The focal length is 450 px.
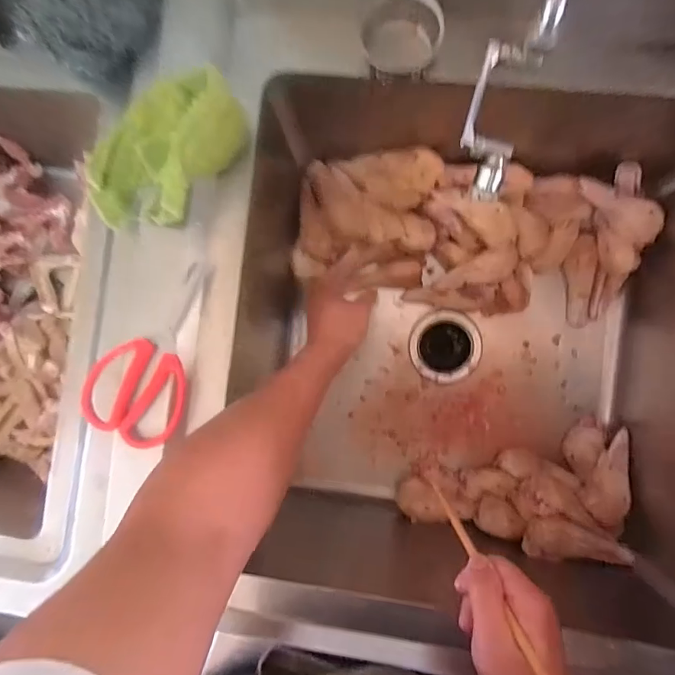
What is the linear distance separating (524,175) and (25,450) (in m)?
0.802

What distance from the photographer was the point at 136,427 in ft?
1.442

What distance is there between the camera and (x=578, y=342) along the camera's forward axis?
68.1 cm

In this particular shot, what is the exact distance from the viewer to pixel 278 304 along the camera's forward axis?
67.0cm

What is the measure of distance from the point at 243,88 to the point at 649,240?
551 millimetres

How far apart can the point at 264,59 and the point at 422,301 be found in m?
0.396

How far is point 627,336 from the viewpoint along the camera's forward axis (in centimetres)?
67.6

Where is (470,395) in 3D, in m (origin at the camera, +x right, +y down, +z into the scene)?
(0.208, 0.091, 0.700)

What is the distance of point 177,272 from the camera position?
1.432 ft

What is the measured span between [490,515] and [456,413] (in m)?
0.154

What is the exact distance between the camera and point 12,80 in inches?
21.52

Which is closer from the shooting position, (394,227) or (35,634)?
(35,634)

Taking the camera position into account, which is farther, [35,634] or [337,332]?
[337,332]

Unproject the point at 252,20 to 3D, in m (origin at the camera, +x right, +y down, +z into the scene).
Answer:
(-0.083, -0.311, 0.438)

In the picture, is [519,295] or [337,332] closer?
[337,332]

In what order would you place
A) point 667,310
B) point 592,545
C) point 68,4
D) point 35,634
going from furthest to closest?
point 667,310 > point 592,545 > point 68,4 > point 35,634

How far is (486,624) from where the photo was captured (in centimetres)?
32.6

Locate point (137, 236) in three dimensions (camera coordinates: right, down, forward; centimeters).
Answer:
(-20.4, -10.3, 45.7)

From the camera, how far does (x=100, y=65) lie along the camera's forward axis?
47.1 centimetres

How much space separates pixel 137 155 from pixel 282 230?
272mm

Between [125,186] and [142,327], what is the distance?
137 millimetres

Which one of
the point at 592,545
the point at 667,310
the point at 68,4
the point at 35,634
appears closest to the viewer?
the point at 35,634

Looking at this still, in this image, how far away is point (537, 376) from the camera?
2.261 ft
